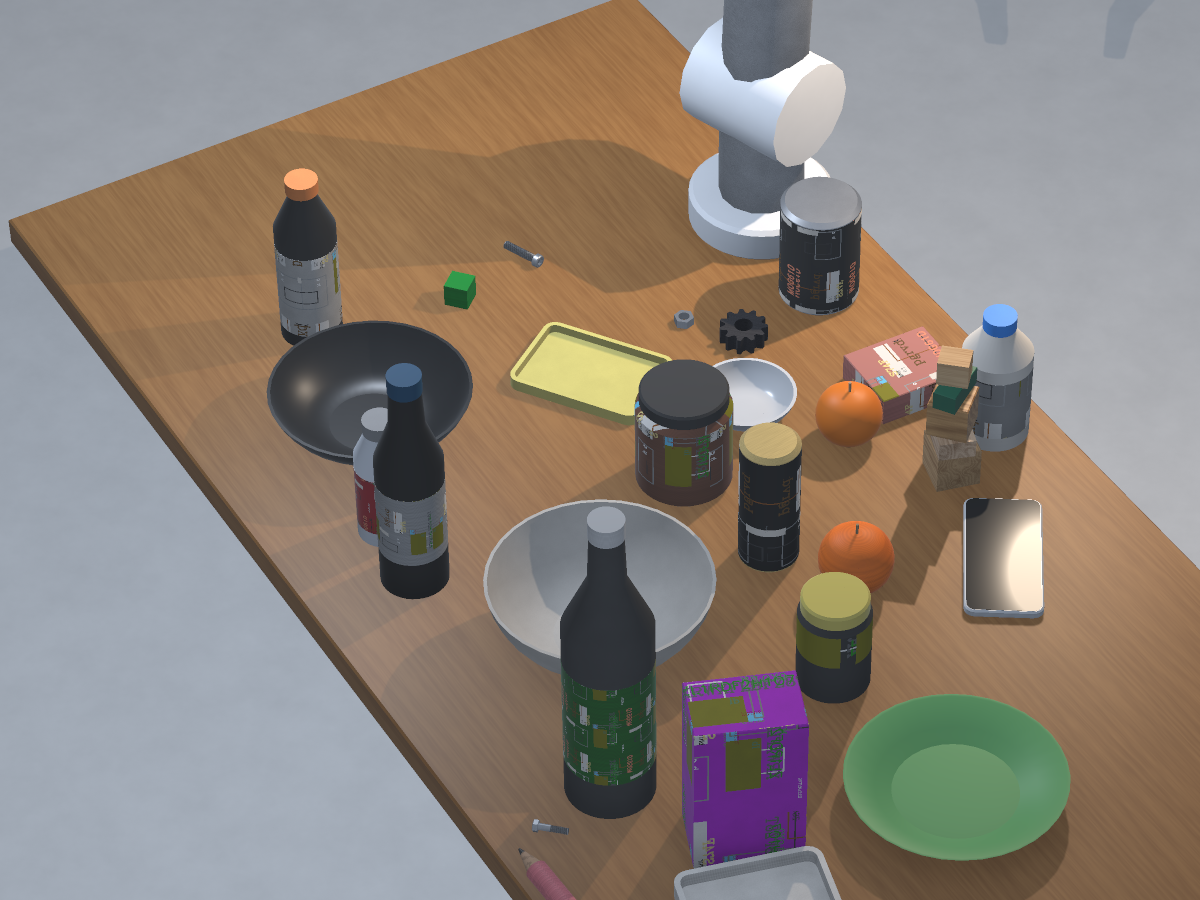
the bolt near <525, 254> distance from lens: 4.13 m
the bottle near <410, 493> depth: 3.72 m
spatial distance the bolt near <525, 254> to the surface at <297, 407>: 0.30 m
